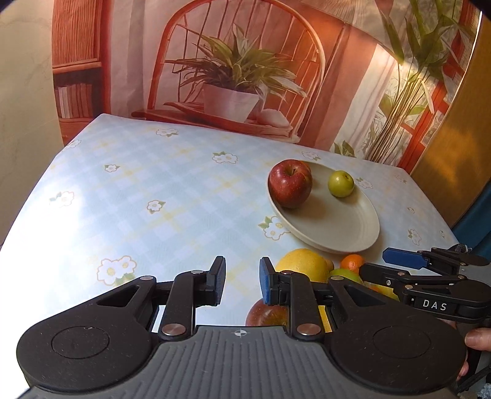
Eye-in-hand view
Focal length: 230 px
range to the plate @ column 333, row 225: 33.2 centimeters.
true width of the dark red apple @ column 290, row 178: 6.1 centimeters.
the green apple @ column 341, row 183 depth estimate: 36.1 centimeters.
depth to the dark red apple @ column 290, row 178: 30.1 centimeters.
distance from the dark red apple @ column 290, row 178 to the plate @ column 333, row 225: 10.5 centimeters.
